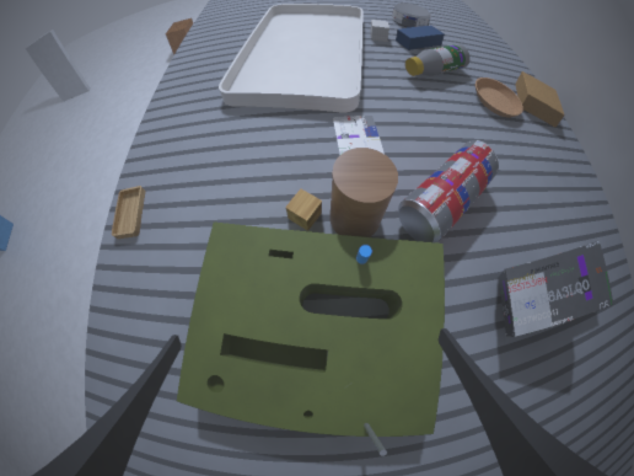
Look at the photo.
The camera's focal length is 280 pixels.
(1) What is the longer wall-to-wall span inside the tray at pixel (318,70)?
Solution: roughly 33 centimeters
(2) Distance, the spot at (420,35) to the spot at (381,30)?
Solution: roughly 8 centimeters
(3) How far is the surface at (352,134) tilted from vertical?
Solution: roughly 90°
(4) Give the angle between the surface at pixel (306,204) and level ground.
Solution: roughly 0°
